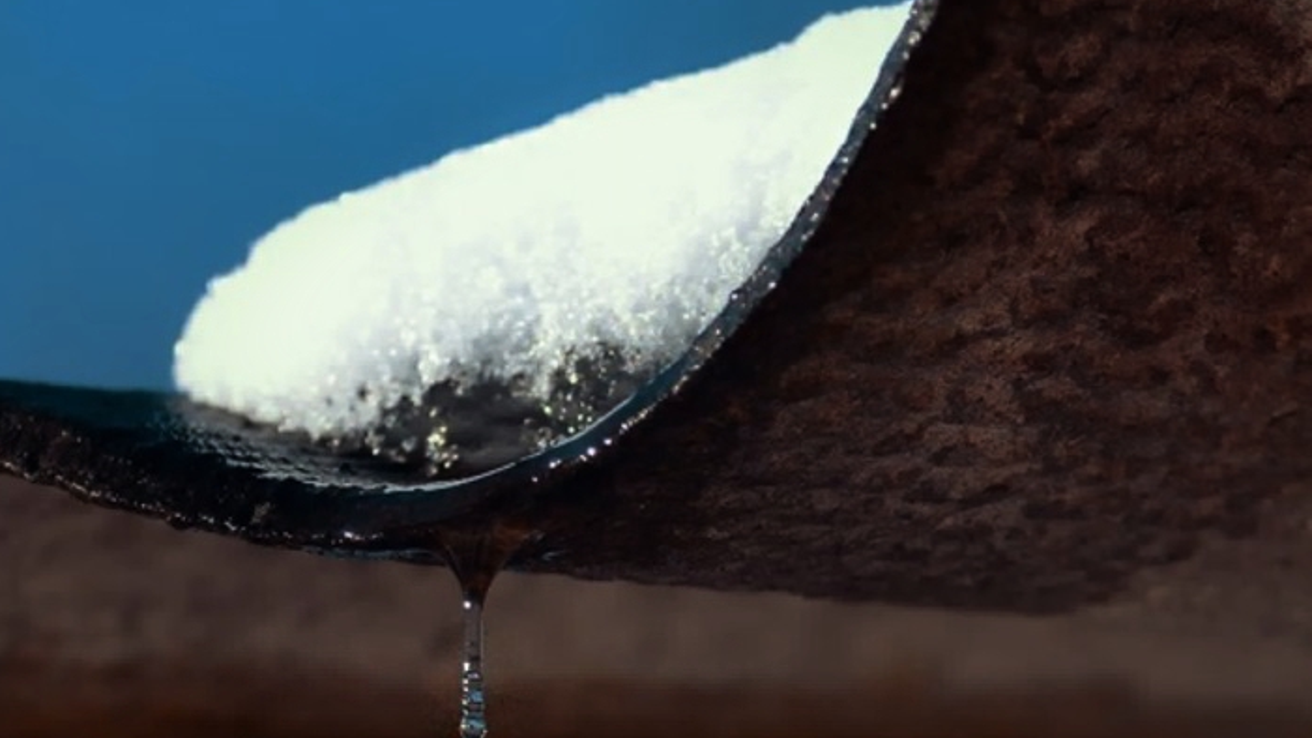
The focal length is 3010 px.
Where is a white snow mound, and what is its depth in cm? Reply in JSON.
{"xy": [534, 240], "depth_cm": 12.9}
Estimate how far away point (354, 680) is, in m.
0.184
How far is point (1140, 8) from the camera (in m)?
0.102
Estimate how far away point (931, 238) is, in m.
0.106
